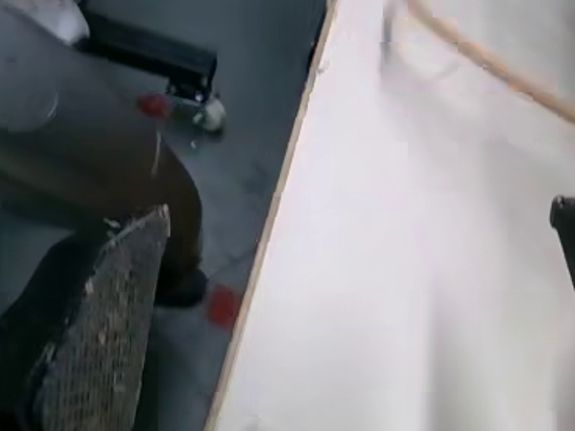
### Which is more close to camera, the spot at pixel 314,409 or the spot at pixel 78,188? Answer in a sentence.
Between the spot at pixel 314,409 and the spot at pixel 78,188, the one that comes first in depth is the spot at pixel 314,409.

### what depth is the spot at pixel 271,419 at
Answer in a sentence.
The spot at pixel 271,419 appears at a camera distance of 156 mm.

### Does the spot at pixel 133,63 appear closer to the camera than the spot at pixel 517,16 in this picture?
No.

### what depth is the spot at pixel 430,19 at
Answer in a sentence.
Seen from the camera, the spot at pixel 430,19 lies at a depth of 209 mm.

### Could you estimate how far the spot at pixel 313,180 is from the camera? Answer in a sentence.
The spot at pixel 313,180 sits 181 mm from the camera.

